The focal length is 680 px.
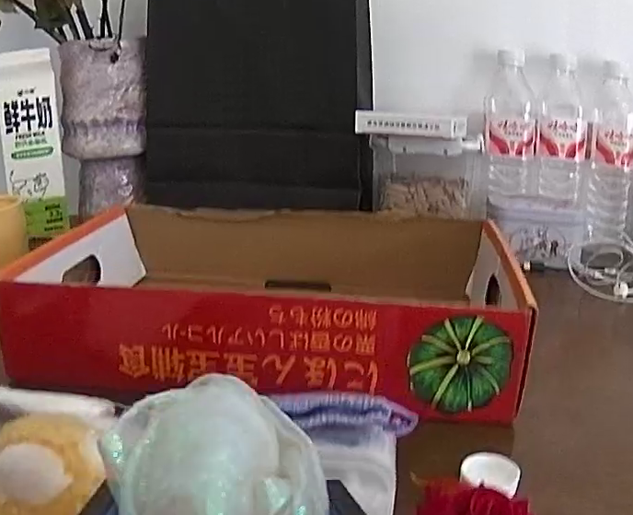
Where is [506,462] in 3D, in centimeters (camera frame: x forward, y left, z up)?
(32.4, -9.8, -10.0)

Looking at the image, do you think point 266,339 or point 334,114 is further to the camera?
point 334,114

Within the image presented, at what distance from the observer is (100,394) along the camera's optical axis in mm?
401

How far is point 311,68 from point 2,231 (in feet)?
1.191

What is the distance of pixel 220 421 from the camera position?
125mm

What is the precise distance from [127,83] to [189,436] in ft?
2.387

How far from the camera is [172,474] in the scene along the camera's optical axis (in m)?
0.116

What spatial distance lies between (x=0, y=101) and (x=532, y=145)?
617mm

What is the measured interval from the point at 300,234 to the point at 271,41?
0.851 ft

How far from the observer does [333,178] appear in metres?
0.748

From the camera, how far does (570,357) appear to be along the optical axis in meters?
0.477

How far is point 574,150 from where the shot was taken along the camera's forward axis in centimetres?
74.0

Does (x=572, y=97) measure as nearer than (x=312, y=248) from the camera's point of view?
No

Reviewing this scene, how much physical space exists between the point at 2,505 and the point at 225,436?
113mm

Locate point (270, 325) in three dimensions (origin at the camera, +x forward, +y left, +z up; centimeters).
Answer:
(37.8, 2.6, -3.8)

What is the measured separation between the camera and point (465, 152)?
0.708 meters

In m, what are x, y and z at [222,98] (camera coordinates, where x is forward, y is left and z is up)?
(0.759, 0.103, 0.182)

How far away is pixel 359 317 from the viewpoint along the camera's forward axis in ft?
1.213

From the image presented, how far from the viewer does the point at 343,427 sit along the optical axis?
0.839 ft

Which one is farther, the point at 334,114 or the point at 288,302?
the point at 334,114

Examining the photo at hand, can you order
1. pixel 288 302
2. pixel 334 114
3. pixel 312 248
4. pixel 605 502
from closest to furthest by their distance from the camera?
pixel 605 502
pixel 288 302
pixel 312 248
pixel 334 114

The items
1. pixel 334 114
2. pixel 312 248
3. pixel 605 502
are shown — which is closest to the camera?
pixel 605 502

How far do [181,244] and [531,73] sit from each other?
45.4 cm
